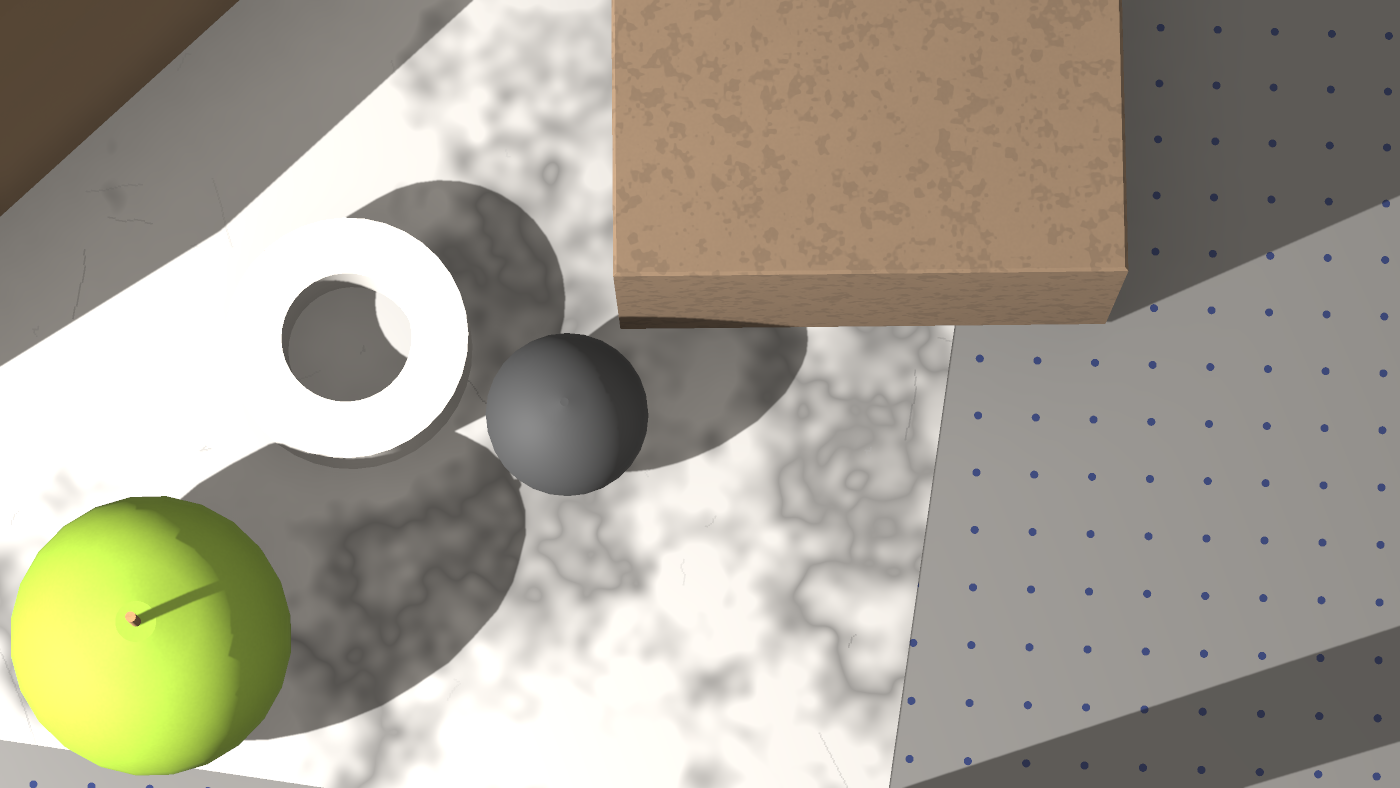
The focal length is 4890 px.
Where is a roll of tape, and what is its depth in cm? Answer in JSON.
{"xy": [316, 274], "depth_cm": 120.3}
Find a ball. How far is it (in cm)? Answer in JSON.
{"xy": [567, 414], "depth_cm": 117.6}
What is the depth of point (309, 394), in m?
1.20
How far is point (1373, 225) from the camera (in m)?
1.22
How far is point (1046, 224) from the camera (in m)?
1.15
